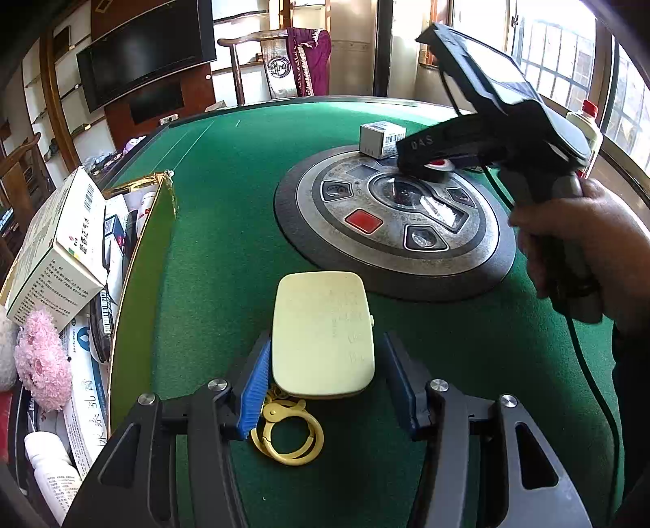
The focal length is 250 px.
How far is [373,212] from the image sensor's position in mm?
196

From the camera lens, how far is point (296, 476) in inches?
3.38

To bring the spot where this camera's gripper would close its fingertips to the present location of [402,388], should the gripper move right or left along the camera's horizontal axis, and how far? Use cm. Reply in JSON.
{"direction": "right", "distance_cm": 2.7}

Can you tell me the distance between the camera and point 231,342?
0.128 meters

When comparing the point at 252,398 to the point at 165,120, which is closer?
the point at 252,398

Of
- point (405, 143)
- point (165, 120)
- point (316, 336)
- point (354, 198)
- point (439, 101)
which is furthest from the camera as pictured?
point (165, 120)

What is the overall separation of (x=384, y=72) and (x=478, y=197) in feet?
5.582

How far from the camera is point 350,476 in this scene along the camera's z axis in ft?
0.282

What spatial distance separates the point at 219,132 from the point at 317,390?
428mm

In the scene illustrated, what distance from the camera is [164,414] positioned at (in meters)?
0.061

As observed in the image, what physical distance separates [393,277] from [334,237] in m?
0.051

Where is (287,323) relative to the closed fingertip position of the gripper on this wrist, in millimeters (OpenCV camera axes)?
(-18, -13, -18)

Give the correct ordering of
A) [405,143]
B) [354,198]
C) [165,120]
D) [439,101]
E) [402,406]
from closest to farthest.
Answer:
[402,406]
[405,143]
[354,198]
[439,101]
[165,120]

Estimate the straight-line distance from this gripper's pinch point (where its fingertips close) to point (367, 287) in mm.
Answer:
42

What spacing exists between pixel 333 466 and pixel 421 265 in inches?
5.24

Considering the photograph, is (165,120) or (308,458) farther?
(165,120)

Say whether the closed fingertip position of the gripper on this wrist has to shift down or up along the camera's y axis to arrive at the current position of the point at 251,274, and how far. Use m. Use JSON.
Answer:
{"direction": "up", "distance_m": 0.035}

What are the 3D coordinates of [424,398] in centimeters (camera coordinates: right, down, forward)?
(3.2, 4.1, 7.1)

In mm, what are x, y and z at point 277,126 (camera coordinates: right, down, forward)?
(-79, -240, 345)

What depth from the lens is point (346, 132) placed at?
0.320m

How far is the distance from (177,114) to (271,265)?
7.213 ft

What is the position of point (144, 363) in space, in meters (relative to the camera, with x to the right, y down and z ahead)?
(-0.101, 0.049, 0.105)

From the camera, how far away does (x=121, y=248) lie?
14.4cm

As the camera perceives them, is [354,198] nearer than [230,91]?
Yes

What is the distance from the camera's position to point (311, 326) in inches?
4.37

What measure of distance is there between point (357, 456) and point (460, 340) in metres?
0.086

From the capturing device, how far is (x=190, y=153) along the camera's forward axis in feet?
0.979
